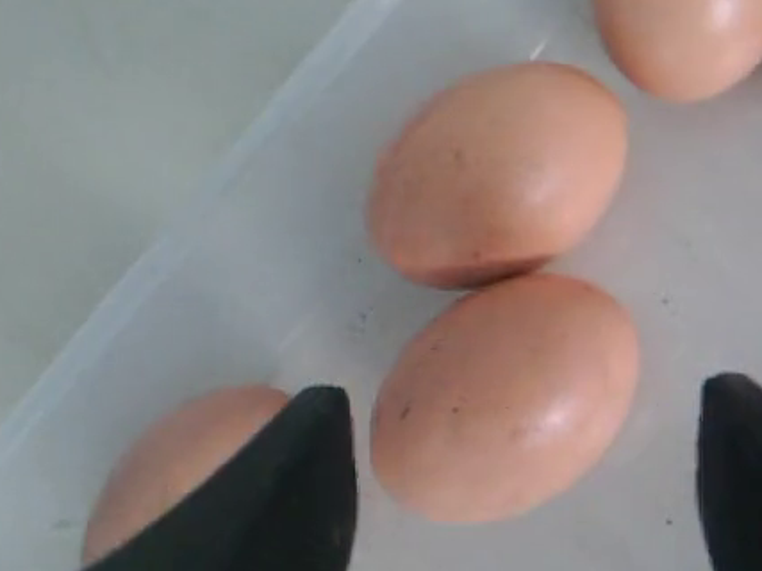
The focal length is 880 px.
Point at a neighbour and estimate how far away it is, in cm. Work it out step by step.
Position in the image: (500, 173)
Edge pixels: (368, 209), (627, 135)
Size in the image = √((627 − 368)² + (209 − 135)²) = 269 px
Real size ≈ 5.5 cm
Distance from the camera = focal length × real size ÷ size in the image = 880 × 5.5 ÷ 269 = 18.0 cm
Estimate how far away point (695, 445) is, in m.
0.18
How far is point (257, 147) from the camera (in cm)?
23.6
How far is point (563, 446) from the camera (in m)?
0.15
